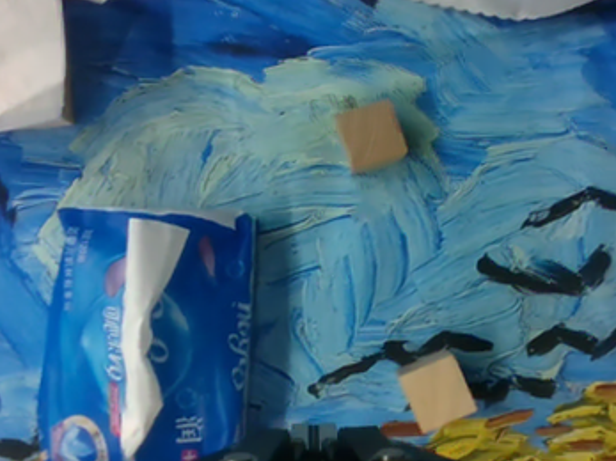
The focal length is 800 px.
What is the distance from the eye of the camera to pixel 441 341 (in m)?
0.418

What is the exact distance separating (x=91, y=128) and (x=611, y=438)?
317 mm

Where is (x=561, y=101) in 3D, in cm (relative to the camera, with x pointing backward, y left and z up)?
(-42.4, -13.6, 6.9)

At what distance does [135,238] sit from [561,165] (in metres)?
0.224

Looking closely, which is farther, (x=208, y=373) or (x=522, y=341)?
(x=522, y=341)

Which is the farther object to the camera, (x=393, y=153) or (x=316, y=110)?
(x=316, y=110)

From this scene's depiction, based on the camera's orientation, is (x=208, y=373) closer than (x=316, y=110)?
Yes

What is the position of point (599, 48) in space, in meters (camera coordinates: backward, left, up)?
(-0.425, -0.156, 0.097)

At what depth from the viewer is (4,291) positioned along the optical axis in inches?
16.77

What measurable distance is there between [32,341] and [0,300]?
2.7 cm

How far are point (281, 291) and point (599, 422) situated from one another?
178mm

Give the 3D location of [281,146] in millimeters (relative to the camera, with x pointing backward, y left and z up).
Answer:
(-426, 14, 45)

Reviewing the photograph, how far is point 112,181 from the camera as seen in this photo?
0.429 metres

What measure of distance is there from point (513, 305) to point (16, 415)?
265 mm

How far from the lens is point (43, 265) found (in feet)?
1.400

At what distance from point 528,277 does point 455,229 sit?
46 millimetres

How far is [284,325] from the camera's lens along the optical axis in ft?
1.381

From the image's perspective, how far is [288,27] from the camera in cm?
43.0

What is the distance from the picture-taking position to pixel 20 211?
42.9 centimetres

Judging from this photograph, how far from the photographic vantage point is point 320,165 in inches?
16.71

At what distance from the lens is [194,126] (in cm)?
42.9
